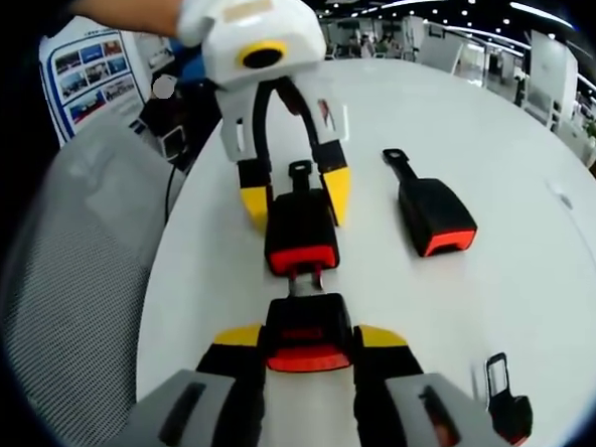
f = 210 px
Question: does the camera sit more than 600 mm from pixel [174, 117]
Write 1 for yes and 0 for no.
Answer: 1

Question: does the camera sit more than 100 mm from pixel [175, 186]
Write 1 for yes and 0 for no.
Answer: 1

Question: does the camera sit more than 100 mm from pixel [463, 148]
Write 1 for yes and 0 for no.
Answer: 1

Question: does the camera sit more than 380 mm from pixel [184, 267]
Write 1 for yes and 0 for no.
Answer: 0

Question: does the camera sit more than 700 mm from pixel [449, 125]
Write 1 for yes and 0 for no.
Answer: 0

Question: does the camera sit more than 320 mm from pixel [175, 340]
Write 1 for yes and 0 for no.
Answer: 0

